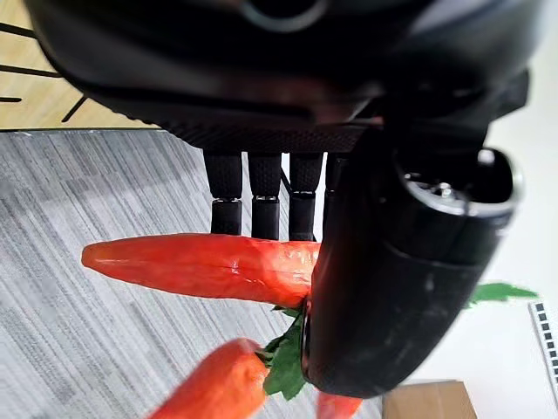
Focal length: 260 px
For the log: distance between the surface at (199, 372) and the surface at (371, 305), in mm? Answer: ~135mm
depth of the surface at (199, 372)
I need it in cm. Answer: 15.3cm from the camera.
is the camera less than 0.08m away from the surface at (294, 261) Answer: no
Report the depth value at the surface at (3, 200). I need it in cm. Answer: About 60.6cm from the camera.
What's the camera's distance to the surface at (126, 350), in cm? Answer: The depth is 72.2cm.
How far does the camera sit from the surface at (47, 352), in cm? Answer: Close to 58.6cm.
